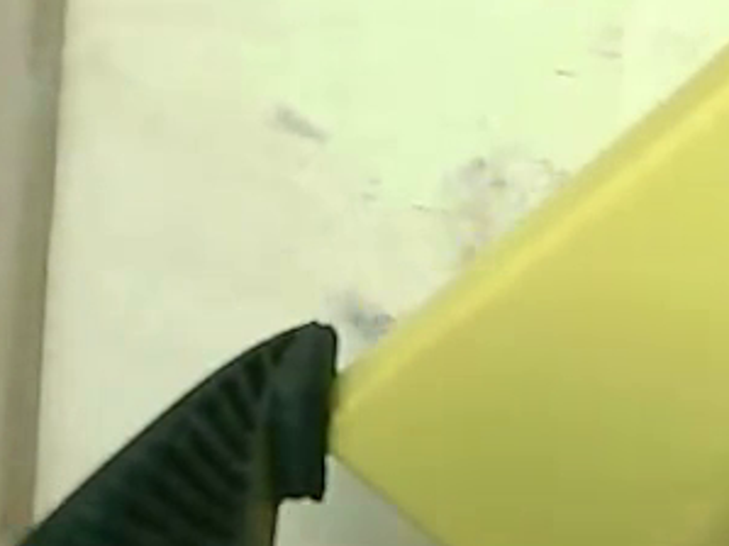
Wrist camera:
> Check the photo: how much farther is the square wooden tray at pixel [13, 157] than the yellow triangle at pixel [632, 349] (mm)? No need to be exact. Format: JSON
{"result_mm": 43}
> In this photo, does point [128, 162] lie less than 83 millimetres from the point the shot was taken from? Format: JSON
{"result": false}
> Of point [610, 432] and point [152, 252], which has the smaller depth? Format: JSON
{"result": "point [610, 432]"}
